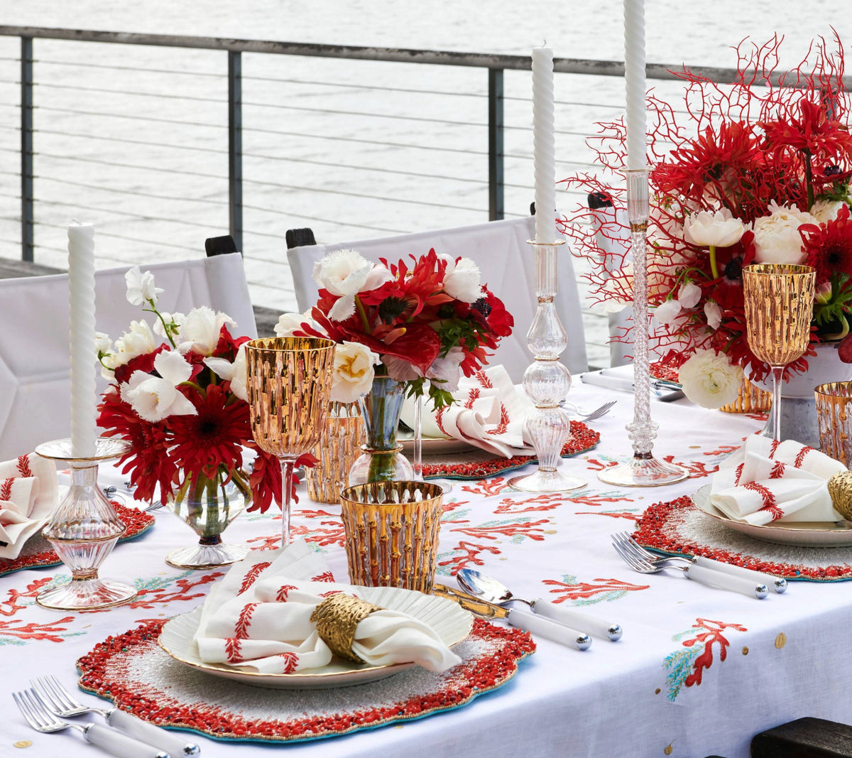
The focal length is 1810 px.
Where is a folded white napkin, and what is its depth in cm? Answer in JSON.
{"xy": [287, 626], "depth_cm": 152.2}
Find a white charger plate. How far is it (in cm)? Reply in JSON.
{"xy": [337, 668], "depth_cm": 148.6}
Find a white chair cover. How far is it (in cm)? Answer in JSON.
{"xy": [494, 267], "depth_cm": 302.3}
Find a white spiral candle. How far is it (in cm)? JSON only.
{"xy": [82, 339], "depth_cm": 170.6}
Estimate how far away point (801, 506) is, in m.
1.804
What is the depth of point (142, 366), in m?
1.792
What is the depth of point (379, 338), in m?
1.815
